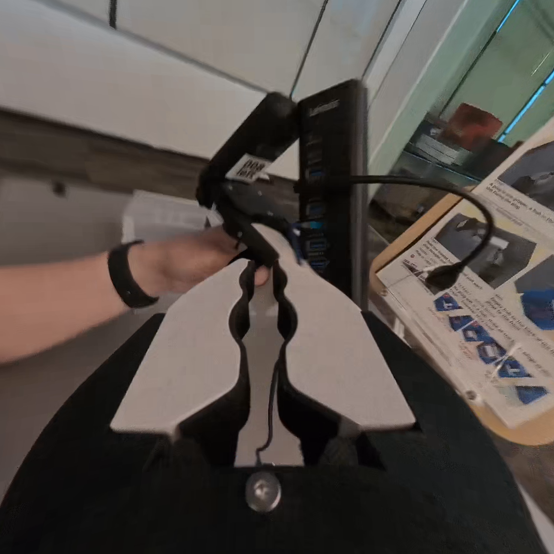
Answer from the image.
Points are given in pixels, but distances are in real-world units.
**Question:** How much distance lies between the spot at <86, 156> and the spot at <170, 281>, point to point?
**Answer:** 7.9 feet

**Question:** What's the camera depth reading for the spot at <86, 156>?
**Answer:** 7.1 feet

**Question:** If I'm looking through this camera, how far away is the spot at <170, 281>?
**Answer:** 1.0 feet

**Question:** Estimate the camera's range to the spot at <71, 361>.
**Answer:** 1.2 feet

**Question:** does the spot at <254, 64> sit further than 4 feet away from the lens
Reply YES or NO.
**Answer:** YES

**Question:** What's the range from the camera to the spot at <349, 276>?
**Answer:** 0.7 feet

**Question:** What's the camera's distance to the spot at <518, 80>?
**Answer:** 13.2 feet

